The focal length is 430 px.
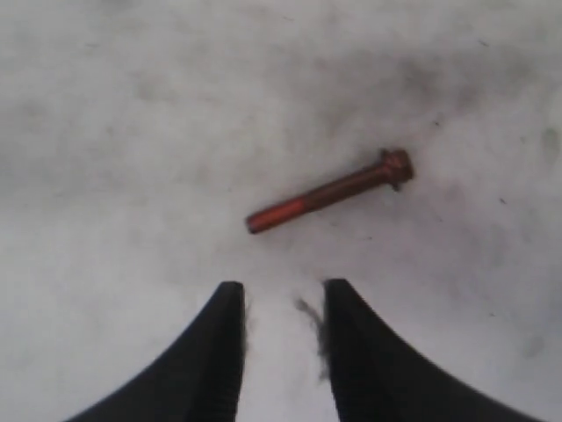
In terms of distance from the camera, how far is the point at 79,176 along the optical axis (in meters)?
0.195

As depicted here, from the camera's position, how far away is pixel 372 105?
19.3 cm

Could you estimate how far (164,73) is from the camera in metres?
0.192

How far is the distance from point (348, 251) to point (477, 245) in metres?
0.059

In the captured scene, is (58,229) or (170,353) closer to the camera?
(170,353)

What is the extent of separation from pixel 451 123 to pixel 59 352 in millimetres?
208

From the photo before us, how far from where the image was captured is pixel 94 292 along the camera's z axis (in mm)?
200

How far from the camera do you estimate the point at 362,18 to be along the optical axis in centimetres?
19.0

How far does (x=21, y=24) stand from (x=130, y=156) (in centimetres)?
7.4

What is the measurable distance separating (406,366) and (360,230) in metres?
0.124

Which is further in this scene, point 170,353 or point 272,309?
point 272,309

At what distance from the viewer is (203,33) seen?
0.191 meters

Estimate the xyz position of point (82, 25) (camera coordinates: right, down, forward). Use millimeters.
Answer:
(-88, -73, 191)

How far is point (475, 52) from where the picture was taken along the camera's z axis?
19.1 centimetres

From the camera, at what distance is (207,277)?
0.199 metres

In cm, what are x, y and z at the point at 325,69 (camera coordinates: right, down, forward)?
(1.9, -5.4, 19.2)

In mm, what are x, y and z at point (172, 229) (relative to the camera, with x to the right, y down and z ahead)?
(-50, 18, 197)

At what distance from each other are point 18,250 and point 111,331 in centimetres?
5.6

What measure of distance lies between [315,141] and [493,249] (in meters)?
0.095

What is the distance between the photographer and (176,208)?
7.74 inches
